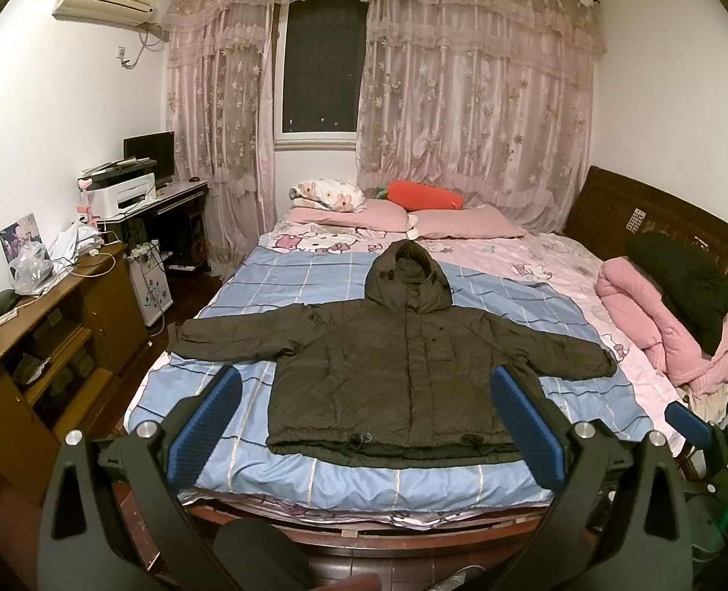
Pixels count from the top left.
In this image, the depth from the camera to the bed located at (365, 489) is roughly 17.5 in.
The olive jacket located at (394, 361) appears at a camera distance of 27.7 in.
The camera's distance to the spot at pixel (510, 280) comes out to 45.0 in.
